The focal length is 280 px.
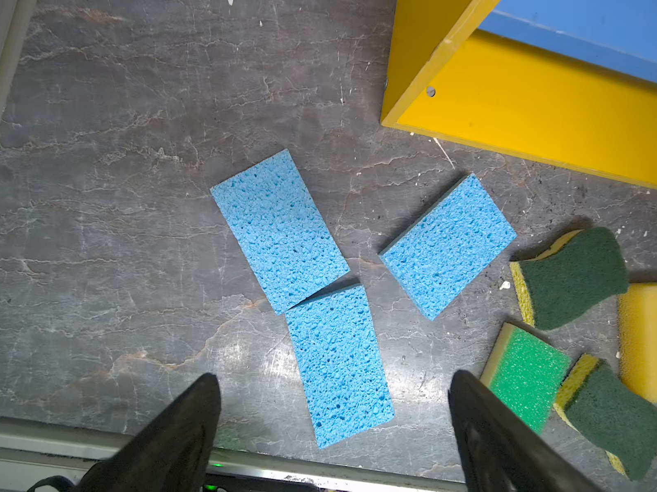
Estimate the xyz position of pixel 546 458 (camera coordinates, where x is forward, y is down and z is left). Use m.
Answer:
(0.060, 0.043, -0.047)

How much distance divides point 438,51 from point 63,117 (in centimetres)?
30.3

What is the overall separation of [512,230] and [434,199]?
0.269 ft

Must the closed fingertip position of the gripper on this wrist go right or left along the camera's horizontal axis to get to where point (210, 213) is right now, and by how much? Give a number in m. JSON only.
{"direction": "left", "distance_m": 0.110}

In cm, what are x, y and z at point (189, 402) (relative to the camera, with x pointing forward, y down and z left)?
(8.1, 4.1, 3.9)

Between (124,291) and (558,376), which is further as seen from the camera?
(558,376)

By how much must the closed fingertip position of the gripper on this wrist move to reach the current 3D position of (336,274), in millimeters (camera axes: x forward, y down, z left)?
(155, -23, -5)

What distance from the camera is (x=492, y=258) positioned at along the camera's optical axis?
26.8 centimetres

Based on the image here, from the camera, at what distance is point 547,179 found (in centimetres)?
29.3

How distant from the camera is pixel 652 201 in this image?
31.0 centimetres

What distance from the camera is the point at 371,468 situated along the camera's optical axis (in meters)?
0.27

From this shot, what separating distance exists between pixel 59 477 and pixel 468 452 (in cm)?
32.5

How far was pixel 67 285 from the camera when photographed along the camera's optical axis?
24.1 cm

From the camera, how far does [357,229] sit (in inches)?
10.56

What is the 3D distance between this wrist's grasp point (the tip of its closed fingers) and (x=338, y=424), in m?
0.19

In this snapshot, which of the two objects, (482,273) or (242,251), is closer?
(242,251)

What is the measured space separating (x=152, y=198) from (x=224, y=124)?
89 mm

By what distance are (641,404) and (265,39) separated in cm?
51.5

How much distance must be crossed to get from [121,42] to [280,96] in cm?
14.3

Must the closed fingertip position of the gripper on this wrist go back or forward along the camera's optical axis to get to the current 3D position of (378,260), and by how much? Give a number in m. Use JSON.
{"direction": "forward", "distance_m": 0.174}

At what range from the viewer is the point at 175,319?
0.822 ft

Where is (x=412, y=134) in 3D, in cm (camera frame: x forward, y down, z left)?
(27.3, -10.6, -8.6)

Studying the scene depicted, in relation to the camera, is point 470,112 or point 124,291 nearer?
point 124,291

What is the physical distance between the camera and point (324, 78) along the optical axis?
26.3cm

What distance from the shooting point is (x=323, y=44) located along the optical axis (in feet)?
0.86
